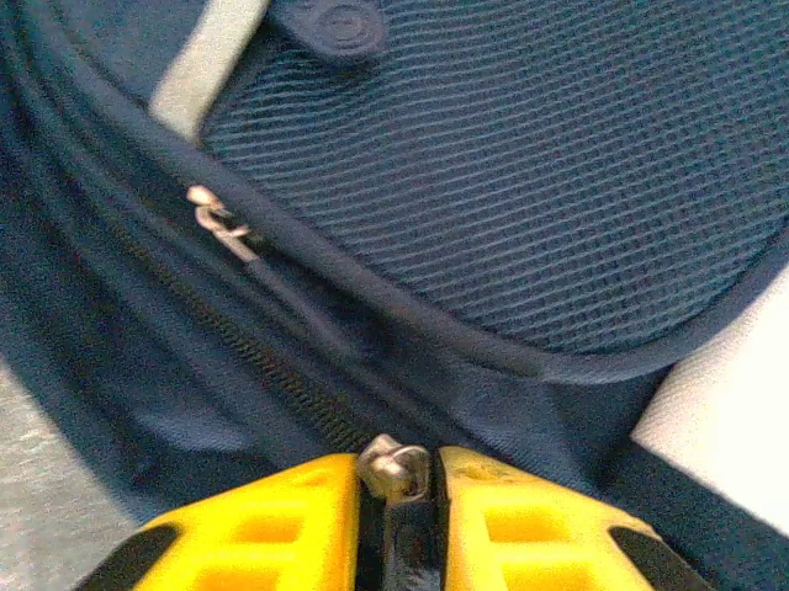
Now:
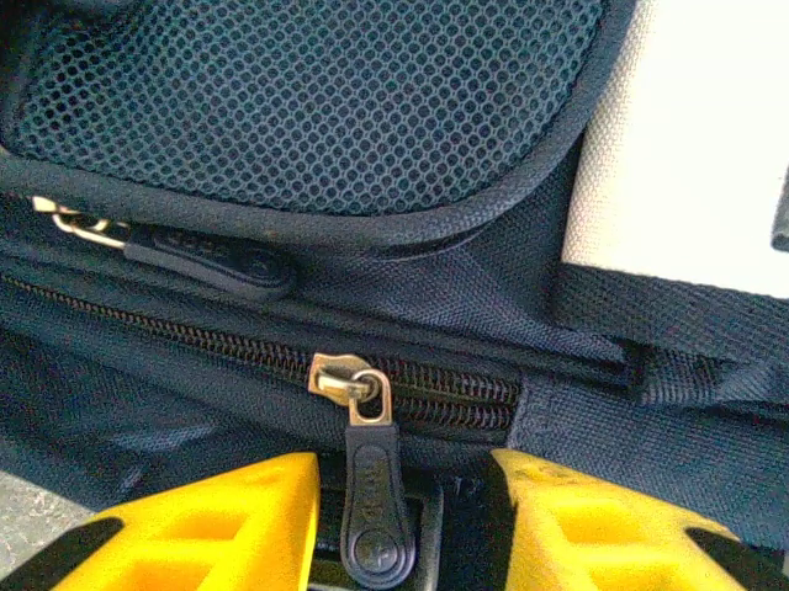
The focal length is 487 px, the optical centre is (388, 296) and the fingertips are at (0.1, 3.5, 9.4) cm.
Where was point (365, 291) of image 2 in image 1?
[438, 383]
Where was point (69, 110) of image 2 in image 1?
[262, 132]
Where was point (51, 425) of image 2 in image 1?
[95, 382]
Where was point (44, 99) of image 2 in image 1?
[246, 114]
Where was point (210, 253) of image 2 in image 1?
[318, 297]
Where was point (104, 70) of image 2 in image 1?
[305, 111]
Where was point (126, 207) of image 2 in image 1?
[275, 234]
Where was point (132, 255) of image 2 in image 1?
[253, 271]
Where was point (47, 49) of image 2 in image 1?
[268, 75]
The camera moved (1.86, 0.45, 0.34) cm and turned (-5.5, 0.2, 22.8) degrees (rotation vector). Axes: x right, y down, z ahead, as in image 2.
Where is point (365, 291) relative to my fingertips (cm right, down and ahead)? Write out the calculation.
In image 1: (438, 383)
Lens distortion: small
Corrected for the turn = (438, 383) rotated by (5.5, -0.2, -22.8) degrees = (456, 311)
Disparity in x = 456 − 365 = 91 px
Pixels from centre = 456 − 388 = 68 px
Depth = (focal length × move right − pixels from centre × move ahead) ÷ disparity = (487 × 1.86 − 68 × 0.34) ÷ 91 = (905.82 − 23.12) ÷ 91 = 882.7 ÷ 91 = 9.7 cm
Right of the camera = (x − centre x) × depth ÷ focal length = (365 − 388) × 9.7 ÷ 487 = -0.5 cm
Down from the camera = (y − centre y) × depth ÷ focal length = (291 − 296) × 9.7 ÷ 487 = -0.1 cm
From the fingertips = (right, down, depth) − fingertips = (-0.5, -0.1, 9.7) − (0.1, 3.5, 9.4) = (-0.6, -3.6, 0.3) cm
Is that point where the fingertips would close? no
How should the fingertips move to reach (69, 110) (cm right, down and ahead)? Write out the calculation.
In image 1: (262, 132)
Lens distortion: small
Corrected for the turn = (262, 132) rotated by (5.5, -0.2, -22.8) degrees = (191, 144)
Disparity in x = 191 − 69 = 122 px
Pixels from centre = 191 − 388 = -197 px
Depth = (focal length × move right − pixels from centre × move ahead) ÷ disparity = (487 × 1.86 − (-197) × 0.34) ÷ 122 = (905.82 − (-66.98)) ÷ 122 = 972.8 ÷ 122 = 8.0 cm
Right of the camera = (x − centre x) × depth ÷ focal length = (69 − 388) × 8.0 ÷ 487 = -5.2 cm
Down from the camera = (y − centre y) × depth ÷ focal length = (110 − 296) × 8.0 ÷ 487 = -3.1 cm
From the fingertips = (right, down, depth) − fingertips = (-5.2, -3.1, 8.0) − (0.1, 3.5, 9.4) = (-5.3, -6.6, -1.4) cm
Is that point where the fingertips would close? no
